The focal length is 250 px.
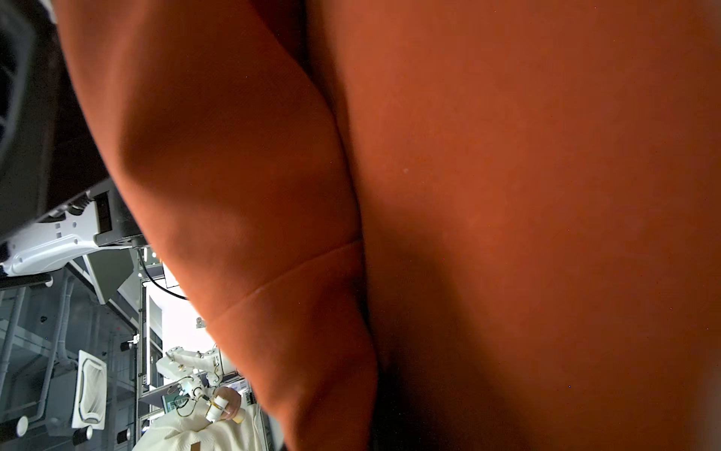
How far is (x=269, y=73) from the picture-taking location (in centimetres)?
6.1

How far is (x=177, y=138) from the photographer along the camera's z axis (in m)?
0.058

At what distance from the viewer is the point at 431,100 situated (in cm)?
4.8

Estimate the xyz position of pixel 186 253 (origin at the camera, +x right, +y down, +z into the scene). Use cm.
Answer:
(-4.3, 0.7, 6.7)

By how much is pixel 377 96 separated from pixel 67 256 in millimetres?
432

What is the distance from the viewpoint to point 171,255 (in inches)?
2.66

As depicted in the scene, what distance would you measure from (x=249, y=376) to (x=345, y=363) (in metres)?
0.028

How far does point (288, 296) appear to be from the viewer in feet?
0.228

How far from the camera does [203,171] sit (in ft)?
0.199

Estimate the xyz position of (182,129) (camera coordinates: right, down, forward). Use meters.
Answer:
(-0.039, -0.020, 0.058)

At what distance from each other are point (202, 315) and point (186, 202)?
3.3 cm

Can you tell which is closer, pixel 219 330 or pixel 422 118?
pixel 422 118

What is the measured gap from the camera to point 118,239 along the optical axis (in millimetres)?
283

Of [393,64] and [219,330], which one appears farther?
[219,330]

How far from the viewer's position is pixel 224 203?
0.063 m

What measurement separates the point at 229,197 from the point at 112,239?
1.065ft

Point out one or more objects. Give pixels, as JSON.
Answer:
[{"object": "skirt", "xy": [507, 195]}]
